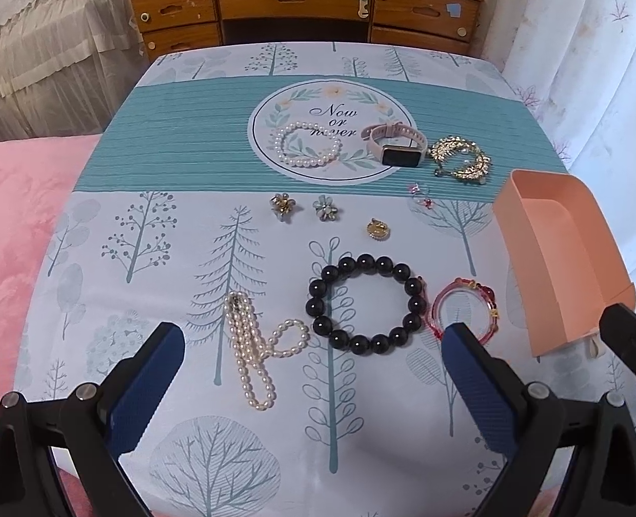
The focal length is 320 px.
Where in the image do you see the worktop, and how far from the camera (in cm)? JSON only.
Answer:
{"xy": [198, 133], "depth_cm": 34.5}

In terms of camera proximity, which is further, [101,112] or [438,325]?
[101,112]

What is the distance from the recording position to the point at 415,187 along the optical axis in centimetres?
30.7

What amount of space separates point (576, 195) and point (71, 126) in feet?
5.809

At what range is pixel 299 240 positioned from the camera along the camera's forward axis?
276 mm

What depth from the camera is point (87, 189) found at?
306 millimetres

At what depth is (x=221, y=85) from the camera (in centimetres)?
39.9

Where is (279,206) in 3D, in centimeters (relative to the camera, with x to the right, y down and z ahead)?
(-3.5, -4.6, 28.0)

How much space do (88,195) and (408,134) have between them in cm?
39.4

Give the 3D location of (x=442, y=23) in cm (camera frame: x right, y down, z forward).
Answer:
(40.2, -73.1, 73.1)

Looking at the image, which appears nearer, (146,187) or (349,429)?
(349,429)

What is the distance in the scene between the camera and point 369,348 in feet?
0.762

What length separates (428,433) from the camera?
200 mm

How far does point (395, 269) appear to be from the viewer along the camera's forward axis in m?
0.256

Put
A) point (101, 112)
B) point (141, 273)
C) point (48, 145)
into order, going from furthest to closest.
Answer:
point (101, 112)
point (48, 145)
point (141, 273)

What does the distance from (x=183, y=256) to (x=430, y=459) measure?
0.267 m

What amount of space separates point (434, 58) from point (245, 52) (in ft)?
1.121

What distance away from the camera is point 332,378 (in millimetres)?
222
